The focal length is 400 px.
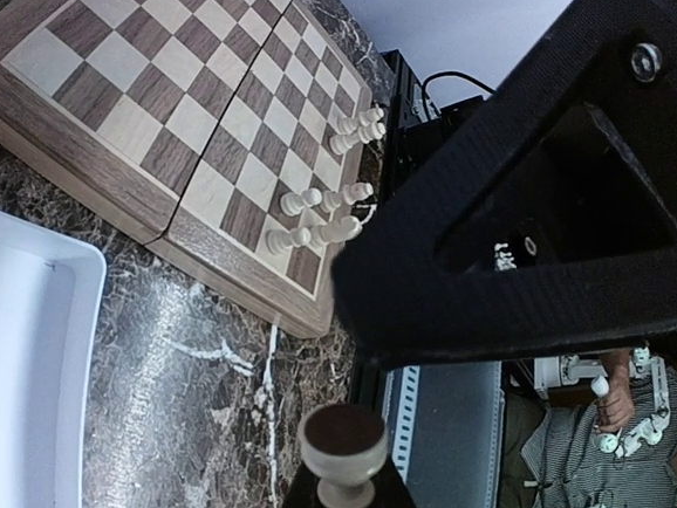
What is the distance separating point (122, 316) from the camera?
0.188 m

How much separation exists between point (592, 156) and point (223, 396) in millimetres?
228

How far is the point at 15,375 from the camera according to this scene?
13.3cm

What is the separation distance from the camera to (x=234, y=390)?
0.238 meters

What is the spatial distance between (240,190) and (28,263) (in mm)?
132

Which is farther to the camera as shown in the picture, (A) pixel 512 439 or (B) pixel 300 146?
(A) pixel 512 439

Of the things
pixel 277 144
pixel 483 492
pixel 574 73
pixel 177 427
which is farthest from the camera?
pixel 483 492

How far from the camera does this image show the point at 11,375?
131 mm

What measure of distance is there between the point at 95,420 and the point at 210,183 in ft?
0.474

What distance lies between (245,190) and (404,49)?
0.499 metres

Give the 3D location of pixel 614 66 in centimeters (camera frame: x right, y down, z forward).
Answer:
(4.7, -3.2, 5.2)

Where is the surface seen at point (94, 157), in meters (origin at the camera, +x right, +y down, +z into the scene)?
(-0.117, -0.046, 0.164)

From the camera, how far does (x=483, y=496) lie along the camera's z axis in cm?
56.6

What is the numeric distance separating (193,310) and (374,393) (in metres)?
0.205

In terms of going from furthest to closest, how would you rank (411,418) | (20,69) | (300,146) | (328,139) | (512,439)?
(512,439), (411,418), (328,139), (300,146), (20,69)

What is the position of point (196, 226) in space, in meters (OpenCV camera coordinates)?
(-0.077, -0.015, 0.209)

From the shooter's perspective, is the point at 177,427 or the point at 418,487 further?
the point at 177,427

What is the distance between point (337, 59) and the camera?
0.377 metres

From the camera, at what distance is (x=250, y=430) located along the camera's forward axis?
24.1 centimetres

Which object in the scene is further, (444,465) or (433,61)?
(433,61)

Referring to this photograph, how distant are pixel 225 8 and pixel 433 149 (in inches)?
12.11

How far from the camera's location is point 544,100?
0.054 metres

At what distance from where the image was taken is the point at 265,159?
26.5 centimetres
